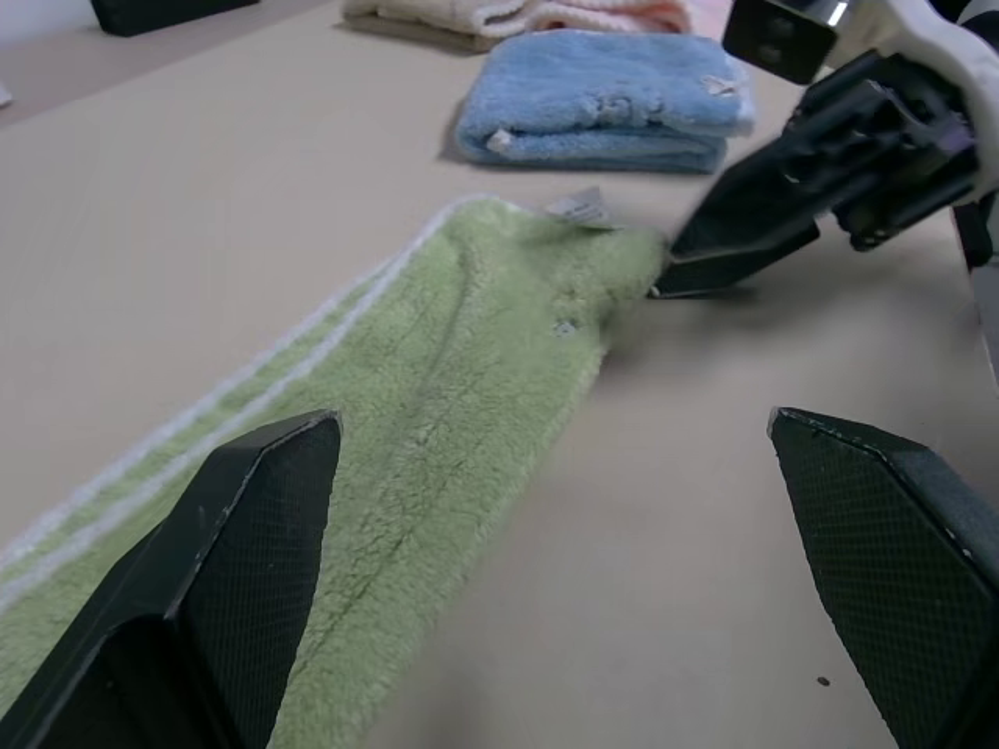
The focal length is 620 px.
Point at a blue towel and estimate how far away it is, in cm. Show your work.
Location: (564, 100)
Endpoints: (468, 95), (752, 105)
Size in the image = √((752 − 468)² + (105 − 95)²) = 284 px
Real size ≈ 15.6 cm
Distance from the camera = focal length × real size / size in the image = 620 × 15.6 / 284 = 34.1 cm
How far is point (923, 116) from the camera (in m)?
0.189
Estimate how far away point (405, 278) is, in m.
0.247
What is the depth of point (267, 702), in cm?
7.1
